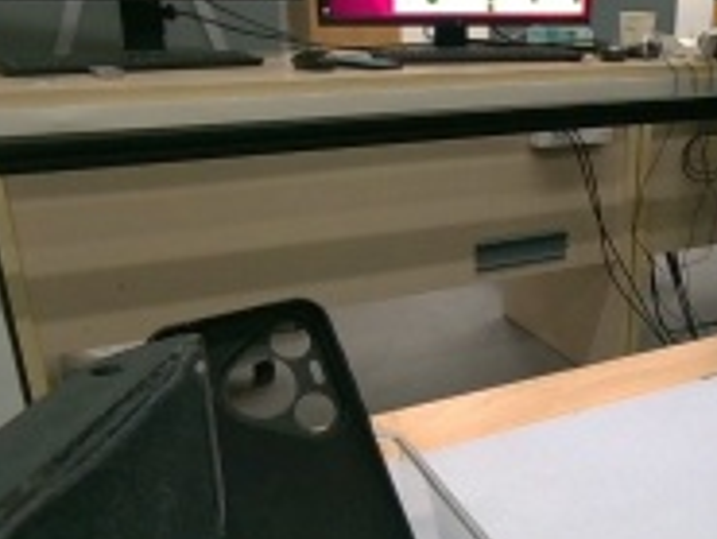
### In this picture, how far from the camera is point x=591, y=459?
0.47 meters.

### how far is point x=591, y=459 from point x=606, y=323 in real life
1.51 meters.

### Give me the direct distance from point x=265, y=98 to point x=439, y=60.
0.47 meters.

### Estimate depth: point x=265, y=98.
1.40 meters.

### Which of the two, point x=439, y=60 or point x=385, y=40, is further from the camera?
Point x=385, y=40.

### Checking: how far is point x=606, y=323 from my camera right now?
1.91 meters.

